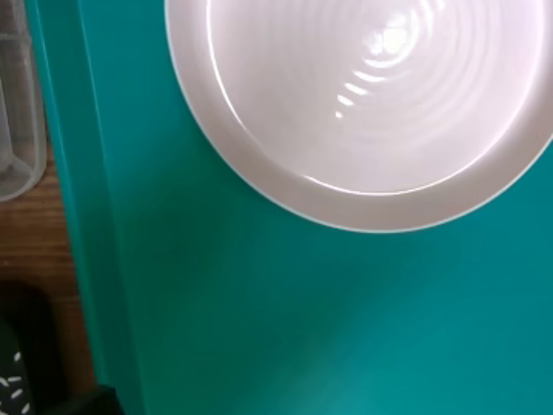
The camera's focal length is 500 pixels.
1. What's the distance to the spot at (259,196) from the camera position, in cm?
about 25.4 centimeters
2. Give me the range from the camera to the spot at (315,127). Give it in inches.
about 9.5 inches
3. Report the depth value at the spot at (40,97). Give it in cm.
about 24.4 centimeters
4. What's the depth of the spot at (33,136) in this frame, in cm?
about 24.8 centimeters
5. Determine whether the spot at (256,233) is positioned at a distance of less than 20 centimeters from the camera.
no
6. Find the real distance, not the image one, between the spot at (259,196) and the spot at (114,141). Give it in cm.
about 7.1 centimeters
